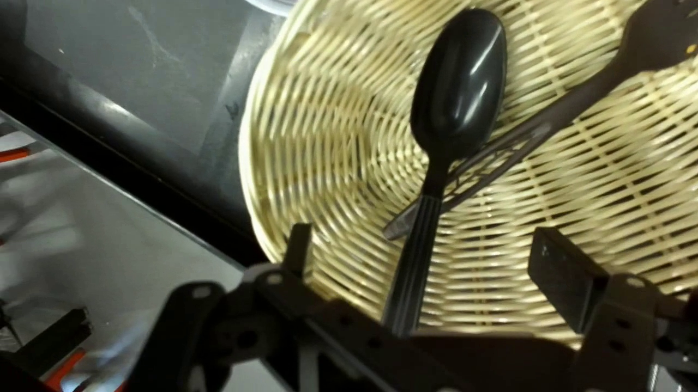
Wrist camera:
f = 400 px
Operator: Please report the distance between the lens and the surface at column 91, row 279.
Robot: 1606 mm.
Operator: Compute the depth of the round tan woven basket seen at column 326, row 135 in camera coordinates.
Robot: 173 mm.
Operator: Depth of the dark brown utensil seen at column 578, row 105 from the viewer?
Robot: 157 mm.
Operator: The surface at column 222, row 218 or the black spoon seen at column 461, row 81, farther from camera?
Robot: The surface at column 222, row 218.
Operator: I'm wondering how far the black spoon seen at column 461, row 81 is from the dark brown utensil seen at column 578, row 105.
Robot: 47 mm.
Operator: What's the depth to the surface at column 227, row 65?
Robot: 204 mm.
Operator: Out of the surface at column 267, row 341 and the surface at column 160, row 54, which is closer in?
Robot: The surface at column 267, row 341.
Operator: Ranking the surface at column 391, row 75 and the surface at column 576, row 282 by distance from the camera, which comes out farther?
Robot: The surface at column 391, row 75.
